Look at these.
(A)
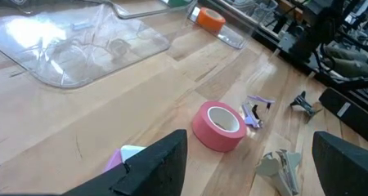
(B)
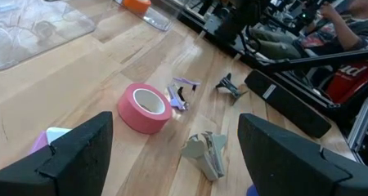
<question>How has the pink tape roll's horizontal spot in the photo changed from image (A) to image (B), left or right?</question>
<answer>left</answer>
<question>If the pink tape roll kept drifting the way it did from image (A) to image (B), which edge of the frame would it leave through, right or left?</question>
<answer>left</answer>
